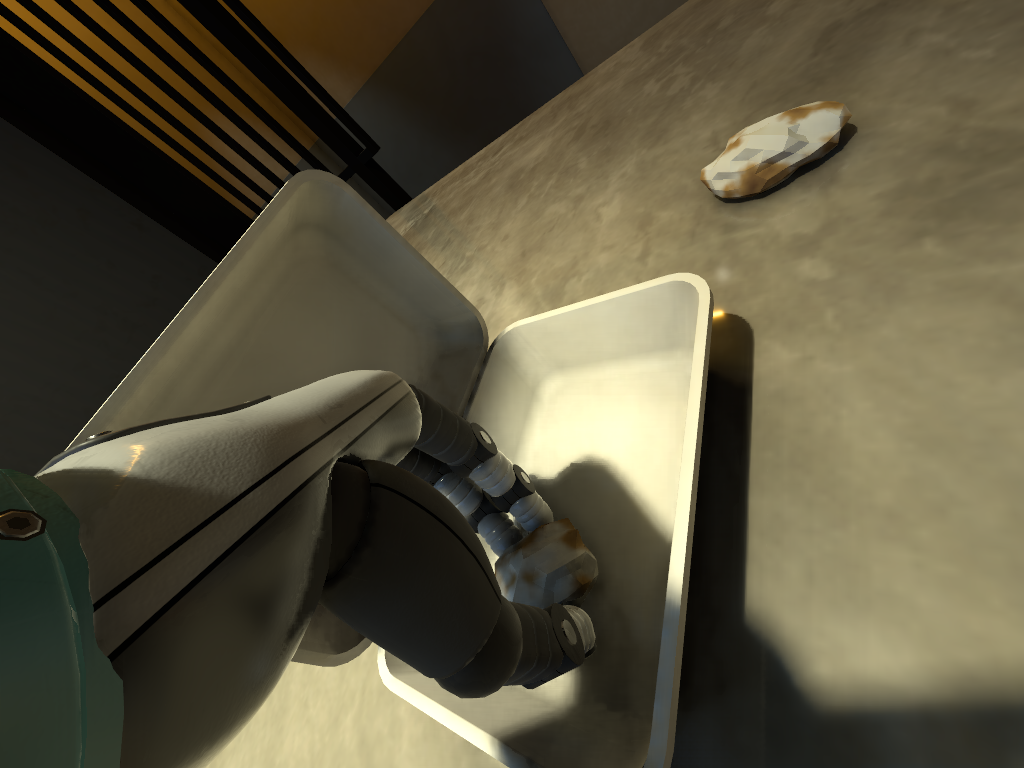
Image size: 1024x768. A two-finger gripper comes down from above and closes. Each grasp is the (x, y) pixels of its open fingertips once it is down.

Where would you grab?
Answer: [[689, 205], [875, 102]]

